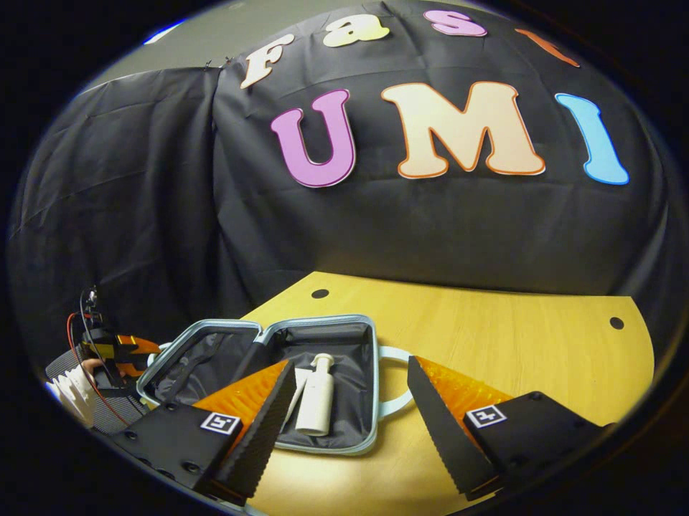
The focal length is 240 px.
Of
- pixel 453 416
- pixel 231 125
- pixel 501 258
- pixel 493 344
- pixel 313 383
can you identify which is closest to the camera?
pixel 453 416

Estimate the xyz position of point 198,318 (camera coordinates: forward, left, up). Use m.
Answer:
(0.843, 0.652, -0.299)

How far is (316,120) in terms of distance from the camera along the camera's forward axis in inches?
22.18

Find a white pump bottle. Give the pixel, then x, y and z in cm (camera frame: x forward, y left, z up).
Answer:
[317, 398], at (29.0, 4.3, -24.2)

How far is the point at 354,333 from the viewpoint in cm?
44.5

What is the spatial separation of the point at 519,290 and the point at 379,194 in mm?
495

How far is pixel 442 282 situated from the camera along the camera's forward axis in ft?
2.001

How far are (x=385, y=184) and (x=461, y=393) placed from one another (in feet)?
1.839

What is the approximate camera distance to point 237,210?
2.842 ft

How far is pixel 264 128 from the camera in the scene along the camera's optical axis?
67.1cm

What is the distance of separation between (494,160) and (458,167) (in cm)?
9.5

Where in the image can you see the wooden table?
(522, 344)

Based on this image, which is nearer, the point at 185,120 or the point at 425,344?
the point at 425,344

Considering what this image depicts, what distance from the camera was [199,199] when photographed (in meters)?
0.811

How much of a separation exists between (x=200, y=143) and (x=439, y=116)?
36.54 inches

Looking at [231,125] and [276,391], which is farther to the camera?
[231,125]

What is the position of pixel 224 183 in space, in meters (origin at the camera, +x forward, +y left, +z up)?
(0.840, 0.512, 0.365)

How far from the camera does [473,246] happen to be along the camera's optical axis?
1.702 feet

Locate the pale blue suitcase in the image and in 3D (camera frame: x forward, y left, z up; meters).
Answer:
(349, 326), at (0.450, -0.011, -0.158)

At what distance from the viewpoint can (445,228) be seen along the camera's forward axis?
53.7 cm
